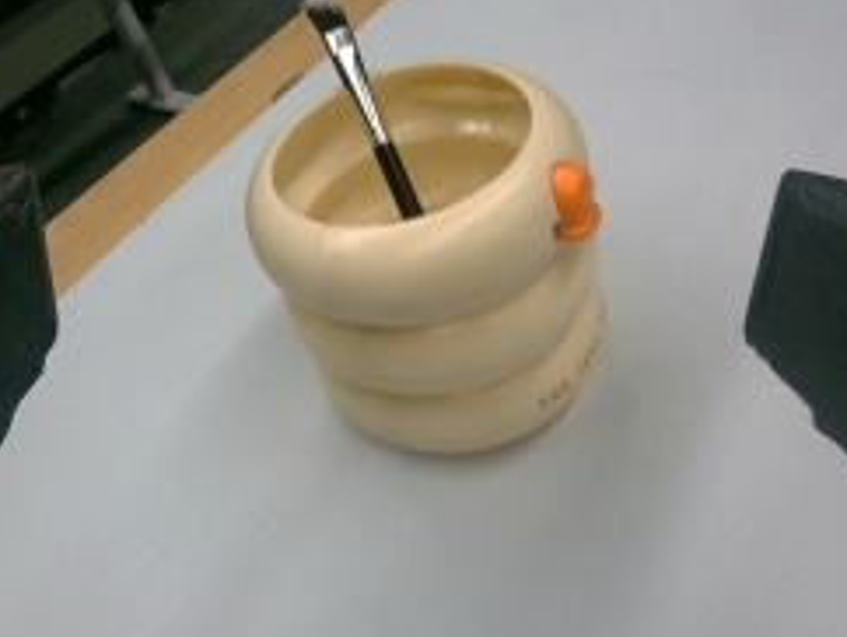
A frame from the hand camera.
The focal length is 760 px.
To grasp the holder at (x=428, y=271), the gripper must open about 10 cm.
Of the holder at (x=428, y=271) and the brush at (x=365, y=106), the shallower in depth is the holder.
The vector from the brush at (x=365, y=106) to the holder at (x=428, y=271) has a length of 7 cm.
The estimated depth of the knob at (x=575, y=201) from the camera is 20 cm.
